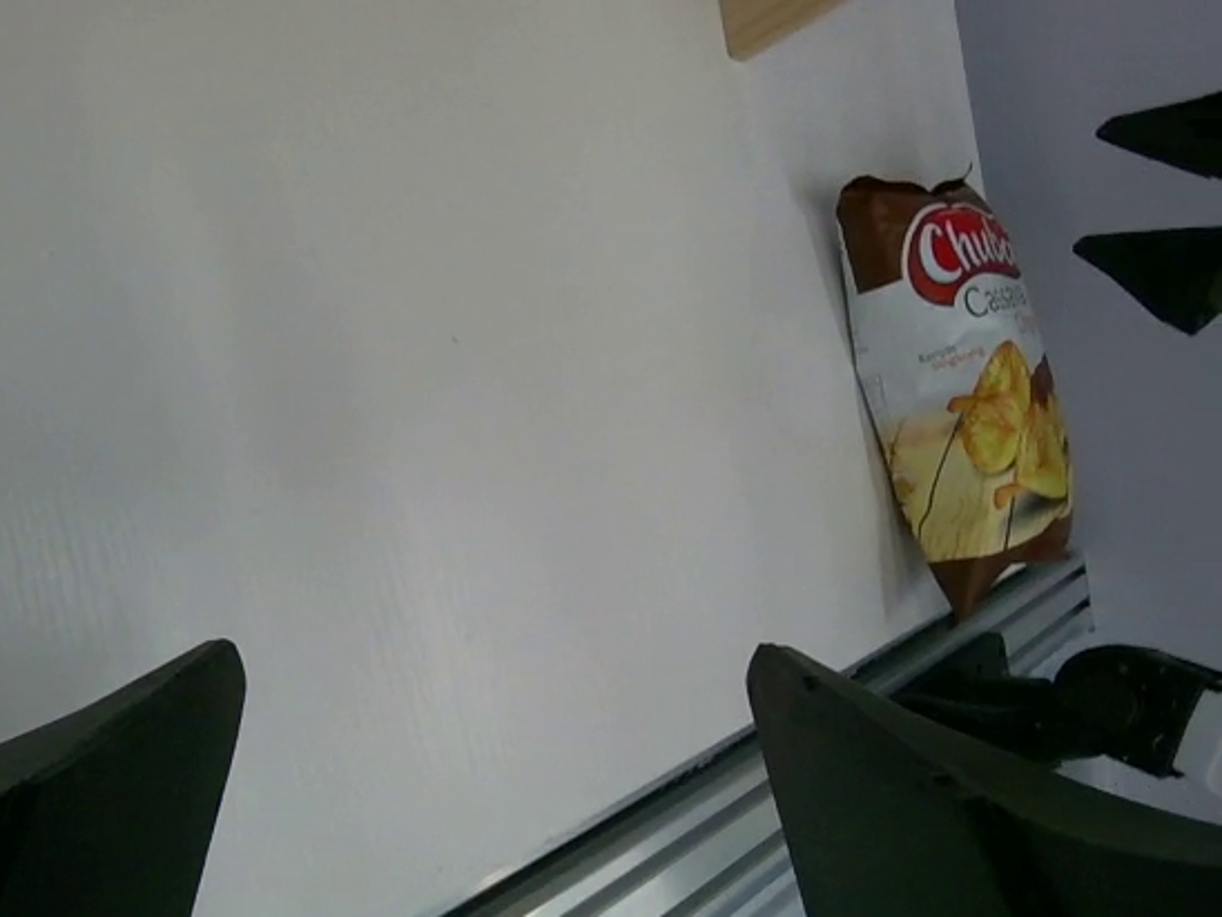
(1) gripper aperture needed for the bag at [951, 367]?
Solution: 115 mm
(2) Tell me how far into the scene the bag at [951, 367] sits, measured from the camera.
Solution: 518 mm
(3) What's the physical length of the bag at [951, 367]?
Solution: 240 mm
